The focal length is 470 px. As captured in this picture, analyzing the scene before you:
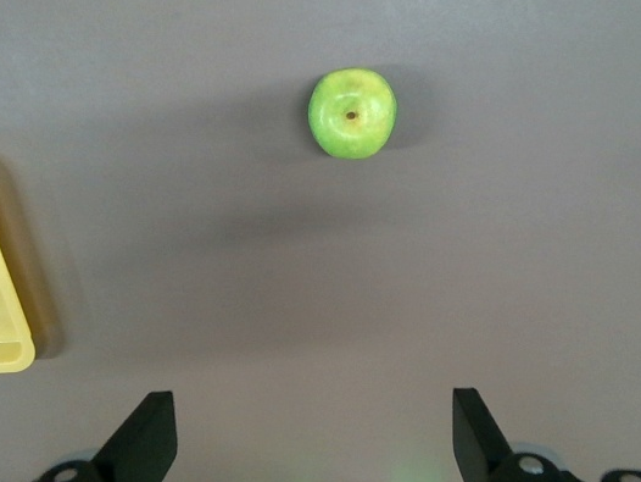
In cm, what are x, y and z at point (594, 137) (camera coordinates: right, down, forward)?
(26.9, -10.2, 44.4)

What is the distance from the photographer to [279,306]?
21.69 inches

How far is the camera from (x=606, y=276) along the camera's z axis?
0.499 m

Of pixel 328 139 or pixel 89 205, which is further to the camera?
pixel 89 205

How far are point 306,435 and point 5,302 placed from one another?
38.7cm

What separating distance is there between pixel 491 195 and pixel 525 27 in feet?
0.531

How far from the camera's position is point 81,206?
20.59 inches

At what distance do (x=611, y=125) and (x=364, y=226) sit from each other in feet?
0.860

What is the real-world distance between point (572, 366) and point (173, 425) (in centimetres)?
53.3

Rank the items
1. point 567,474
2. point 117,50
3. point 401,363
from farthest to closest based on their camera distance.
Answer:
point 401,363 > point 117,50 > point 567,474

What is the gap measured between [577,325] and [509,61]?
1.005ft

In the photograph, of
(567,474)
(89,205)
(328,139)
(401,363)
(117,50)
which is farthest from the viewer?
(401,363)

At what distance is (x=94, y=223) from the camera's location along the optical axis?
53.0 cm

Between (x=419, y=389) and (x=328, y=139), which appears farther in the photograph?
(x=419, y=389)

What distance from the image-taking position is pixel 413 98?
1.466 feet

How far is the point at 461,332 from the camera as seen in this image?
1.781 feet

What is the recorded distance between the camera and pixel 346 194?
0.491 meters

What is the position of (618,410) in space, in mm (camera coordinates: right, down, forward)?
(369, 210, 567)

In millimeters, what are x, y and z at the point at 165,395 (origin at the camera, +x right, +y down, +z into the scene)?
(-49, 49, 152)

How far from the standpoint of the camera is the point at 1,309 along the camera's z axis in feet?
1.888

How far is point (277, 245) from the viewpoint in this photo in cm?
52.1

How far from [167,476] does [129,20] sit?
0.584 meters
